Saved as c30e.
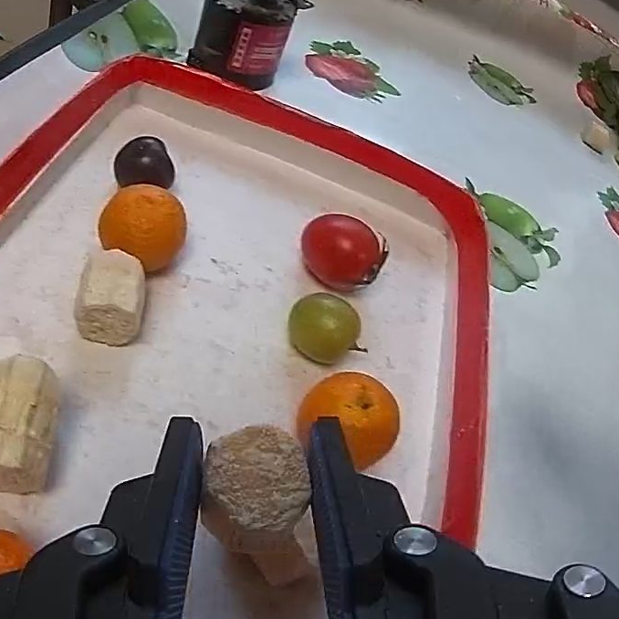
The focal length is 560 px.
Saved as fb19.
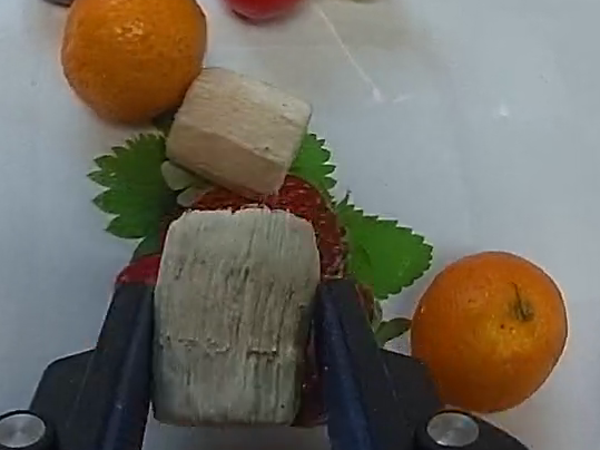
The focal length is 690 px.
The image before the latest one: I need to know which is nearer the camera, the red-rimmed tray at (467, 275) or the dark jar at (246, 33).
the red-rimmed tray
